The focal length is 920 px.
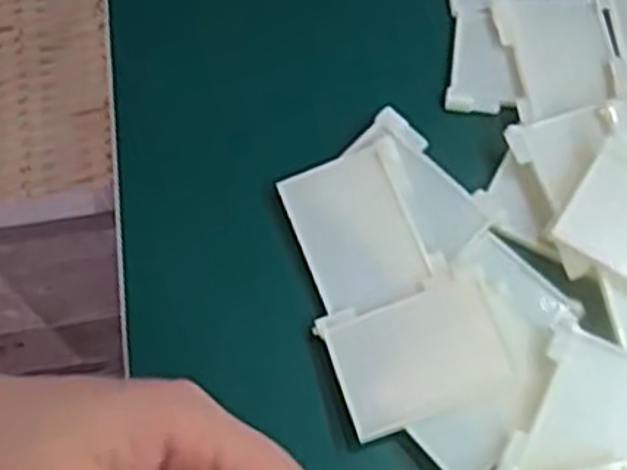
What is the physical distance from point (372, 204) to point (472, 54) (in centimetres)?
8.9

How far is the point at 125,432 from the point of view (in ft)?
0.862

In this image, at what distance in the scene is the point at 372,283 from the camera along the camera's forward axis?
1.140 ft

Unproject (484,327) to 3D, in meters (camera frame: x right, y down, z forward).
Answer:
(0.063, 0.034, 0.336)

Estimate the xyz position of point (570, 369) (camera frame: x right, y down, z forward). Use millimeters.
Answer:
(92, 48, 323)

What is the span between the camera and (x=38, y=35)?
788 millimetres

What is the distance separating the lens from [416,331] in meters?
0.339

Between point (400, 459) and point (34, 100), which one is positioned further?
point (34, 100)

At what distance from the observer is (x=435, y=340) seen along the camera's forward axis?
1.105 ft

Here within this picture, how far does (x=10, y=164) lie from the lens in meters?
0.743

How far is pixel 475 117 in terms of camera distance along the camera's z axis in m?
0.387

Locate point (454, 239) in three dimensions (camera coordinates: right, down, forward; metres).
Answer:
(0.056, 0.002, 0.358)

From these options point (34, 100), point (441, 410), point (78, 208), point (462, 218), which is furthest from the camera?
point (34, 100)

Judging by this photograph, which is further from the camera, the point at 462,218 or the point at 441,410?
the point at 462,218

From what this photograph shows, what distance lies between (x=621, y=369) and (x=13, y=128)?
1.906 ft

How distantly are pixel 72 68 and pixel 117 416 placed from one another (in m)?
0.568

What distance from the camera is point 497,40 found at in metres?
0.398

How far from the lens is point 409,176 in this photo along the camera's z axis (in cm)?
36.7

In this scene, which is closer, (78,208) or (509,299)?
(509,299)

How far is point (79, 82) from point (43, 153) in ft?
0.227

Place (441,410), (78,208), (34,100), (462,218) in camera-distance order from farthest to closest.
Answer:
(34,100)
(78,208)
(462,218)
(441,410)

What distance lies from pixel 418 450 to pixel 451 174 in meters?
0.112

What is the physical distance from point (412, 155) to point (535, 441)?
12.3 cm
